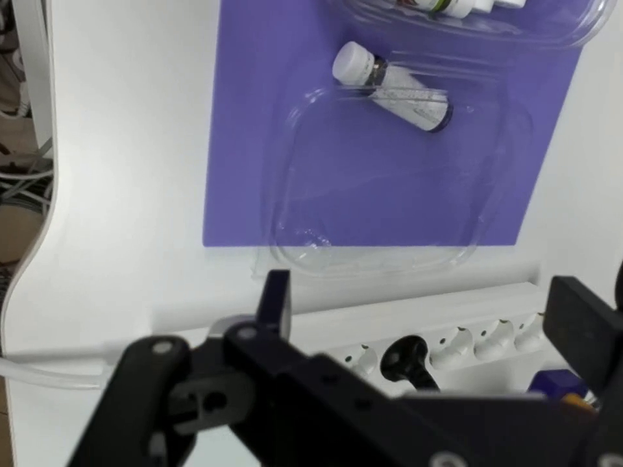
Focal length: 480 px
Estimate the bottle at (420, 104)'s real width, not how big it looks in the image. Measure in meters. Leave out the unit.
0.025
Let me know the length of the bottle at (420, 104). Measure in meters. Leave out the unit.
0.082
